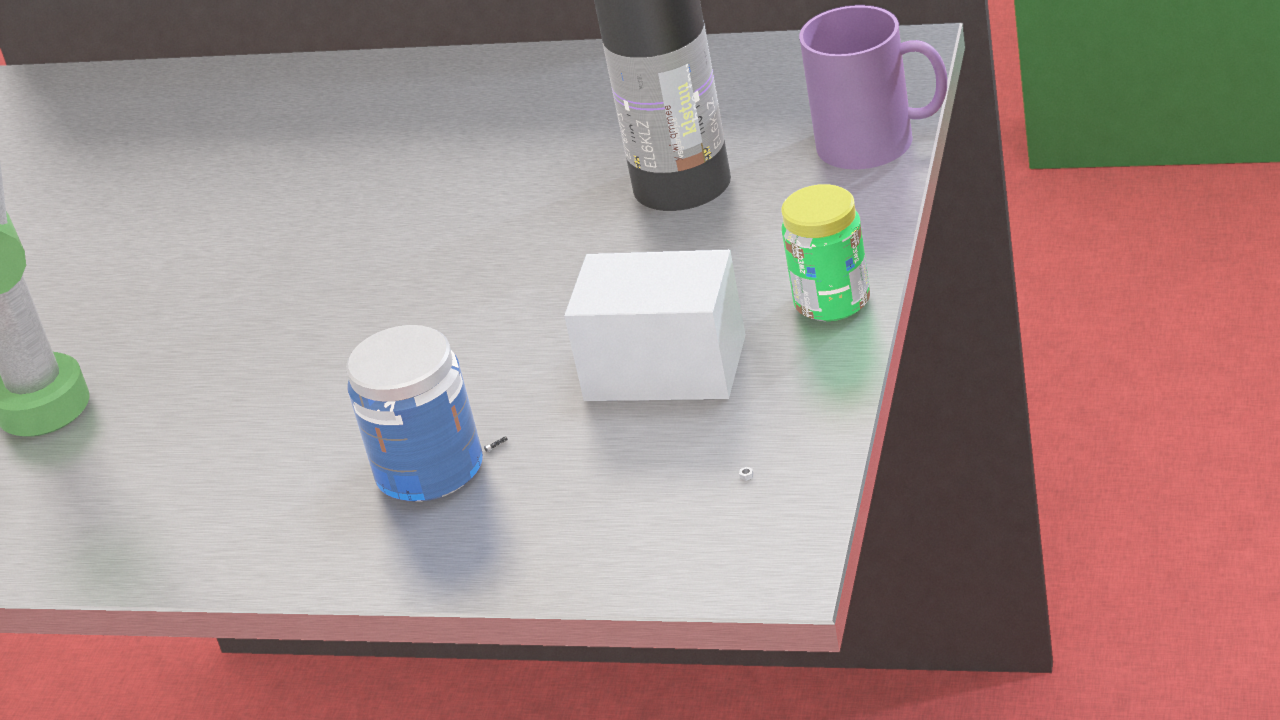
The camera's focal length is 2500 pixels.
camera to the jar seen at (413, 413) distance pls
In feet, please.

6.1

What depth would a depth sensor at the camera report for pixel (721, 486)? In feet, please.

6.1

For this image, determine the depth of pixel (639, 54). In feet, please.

6.9

